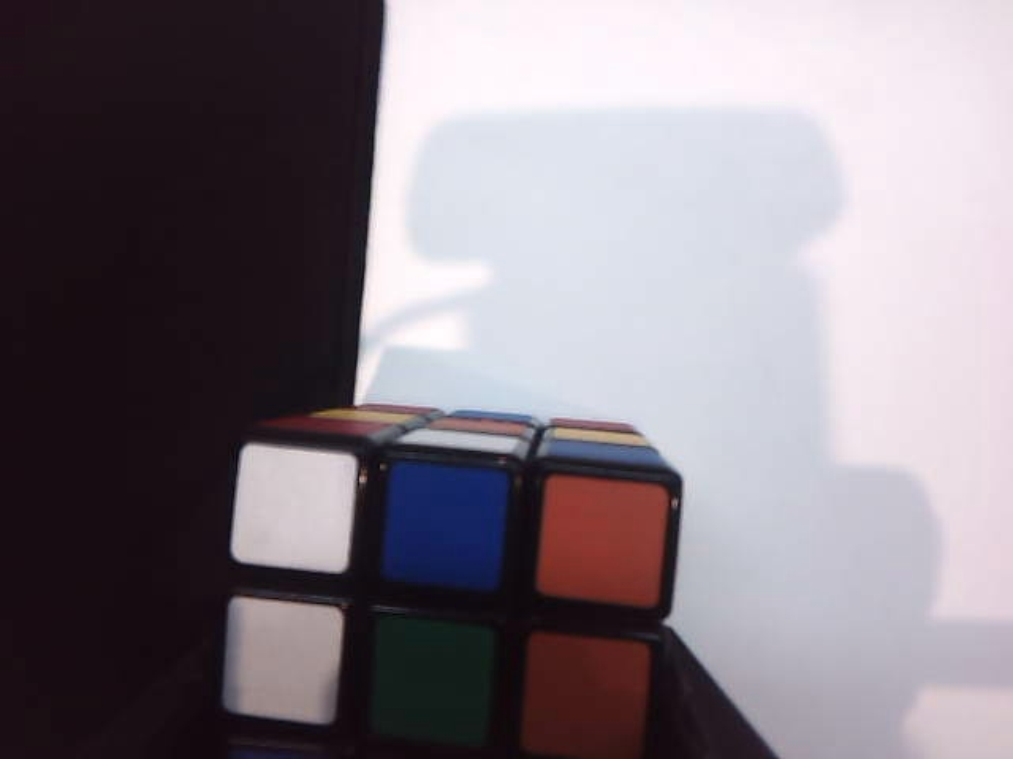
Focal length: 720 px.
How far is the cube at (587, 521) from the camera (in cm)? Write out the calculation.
Actual size ≈ 1.7 cm
Opposite edges: (533, 517), (676, 529)
Size in pixels = √((676 - 533)² + (529 - 517)²) = 144 px
Depth = focal length × actual size / size in pixels = 720 × 1.7 / 144 = 8.5 cm
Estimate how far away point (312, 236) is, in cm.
14.5
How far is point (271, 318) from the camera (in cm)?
14.6
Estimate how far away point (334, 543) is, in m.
0.090
